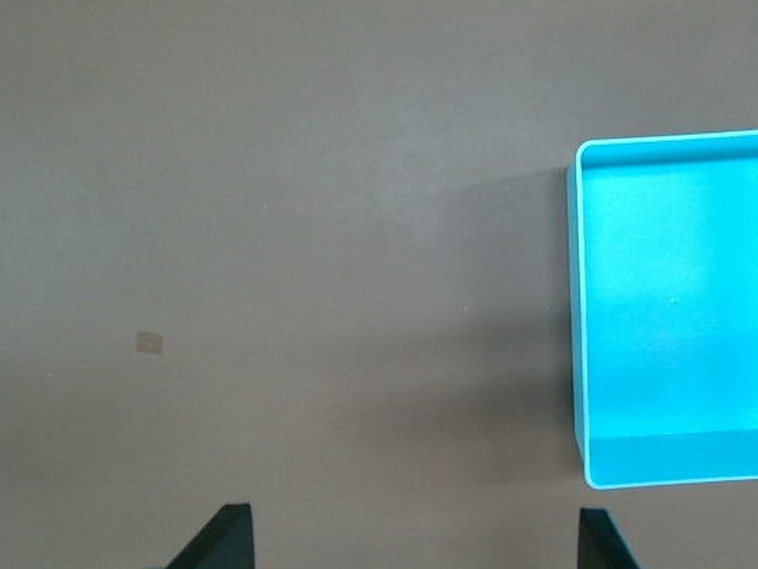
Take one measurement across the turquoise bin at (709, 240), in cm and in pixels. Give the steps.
Real span ≈ 31.1 cm
Opposite edges: (711, 133), (722, 479)
Span in pixels = √((722 − 711)² + (479 − 133)²) = 346 px
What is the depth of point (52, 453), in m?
0.633
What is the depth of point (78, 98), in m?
0.566
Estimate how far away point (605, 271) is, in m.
0.576
